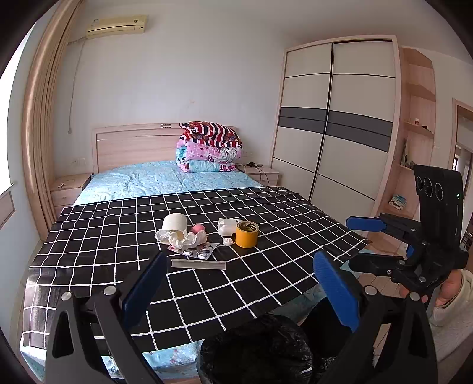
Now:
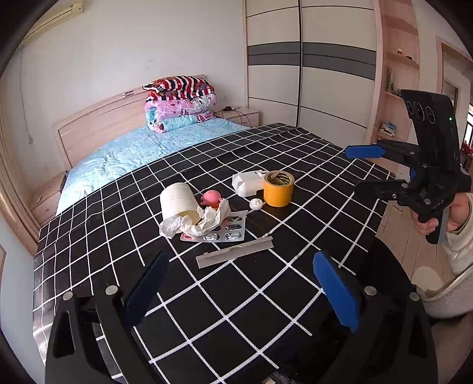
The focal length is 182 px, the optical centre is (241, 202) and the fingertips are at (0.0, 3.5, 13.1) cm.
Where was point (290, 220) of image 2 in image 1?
[247, 257]
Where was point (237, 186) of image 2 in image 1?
[219, 226]
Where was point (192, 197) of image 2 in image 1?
[184, 224]
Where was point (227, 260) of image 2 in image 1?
[191, 267]
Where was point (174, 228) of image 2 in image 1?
[164, 237]
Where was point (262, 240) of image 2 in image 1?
[218, 262]
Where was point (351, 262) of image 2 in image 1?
[282, 296]
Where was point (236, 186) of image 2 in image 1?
[219, 227]
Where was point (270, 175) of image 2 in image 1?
[243, 223]
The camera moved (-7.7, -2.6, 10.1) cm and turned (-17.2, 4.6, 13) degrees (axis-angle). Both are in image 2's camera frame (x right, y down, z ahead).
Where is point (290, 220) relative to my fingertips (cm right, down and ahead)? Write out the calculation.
In image 1: (247, 257)
Lens distortion: small
With the camera's turn undone = (247, 257) rotated by (17.2, -4.6, -13) degrees = (238, 200)
Disparity in x = 238 − 290 = -52 px
Pixels from centre = 238 − 241 = -3 px
Depth = (focal length × move right − pixels from centre × move ahead) / disparity = (182 × (-7.7) − (-3) × 10.1) / (-52) = (-1401.4 − (-30.3)) / (-52) = -1371.1 / (-52) = 26.4 cm
Right of the camera ≈ 7.3 cm
Down from the camera ≈ 2.7 cm
From the fingertips = (right, down, depth) − fingertips = (7.3, 2.7, 26.4) − (0.0, 3.5, 13.1) = (7.3, -0.8, 13.3) cm
Between the fingers? no
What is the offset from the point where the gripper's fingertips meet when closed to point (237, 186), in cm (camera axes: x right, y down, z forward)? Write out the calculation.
In image 1: (219, 226)
Lens distortion: small
With the camera's turn undone = (219, 226) rotated by (17.2, -4.6, -13) degrees = (204, 177)
Disparity in x = 204 − 237 = -33 px
Pixels from centre = 204 − 241 = -37 px
Depth = (focal length × move right − pixels from centre × move ahead) / disparity = (182 × (-7.7) − (-37) × 10.1) / (-33) = (-1401.4 − (-373.7)) / (-33) = -1027.7 / (-33) = 31.1 cm
Right of the camera = (x − centre x) × depth / focal length = (237 − 241) × 31.1 / 182 = -0.7 cm
Down from the camera = (y − centre y) × depth / focal length = (186 − 202) × 31.1 / 182 = -2.7 cm
From the fingertips = (right, down, depth) − fingertips = (-0.7, -2.7, 31.1) − (0.0, 3.5, 13.1) = (-0.7, -6.2, 18.0) cm
Between the fingers? no
